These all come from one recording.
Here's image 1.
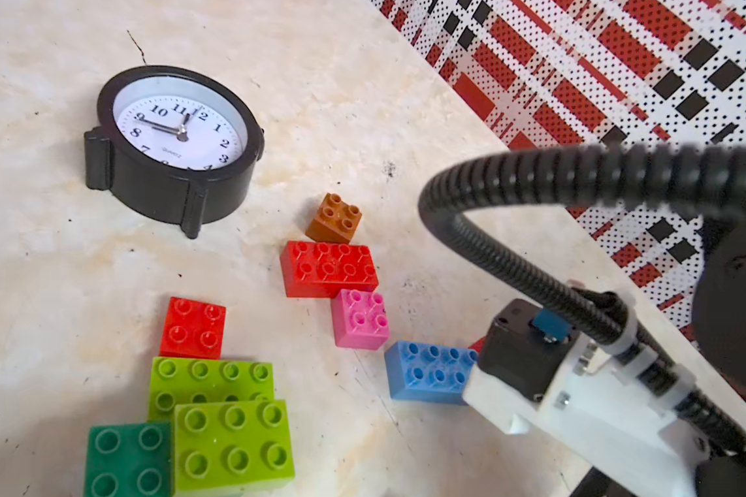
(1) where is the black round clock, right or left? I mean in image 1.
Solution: Left
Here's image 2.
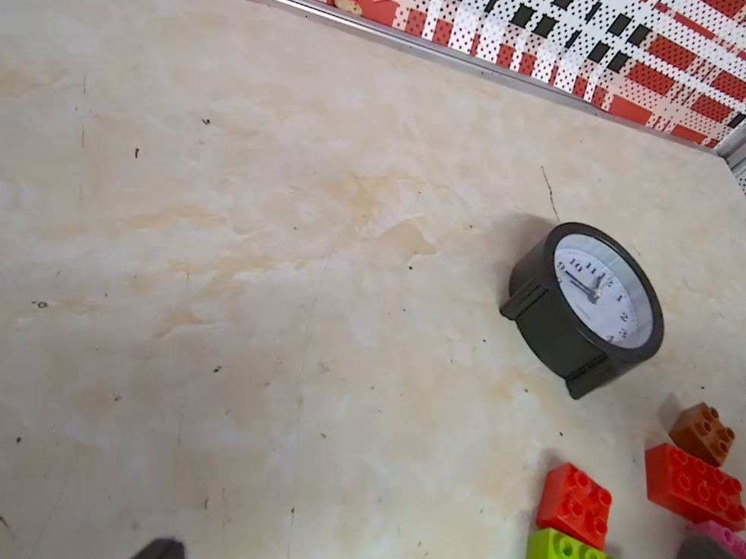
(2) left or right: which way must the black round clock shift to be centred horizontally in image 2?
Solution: Left
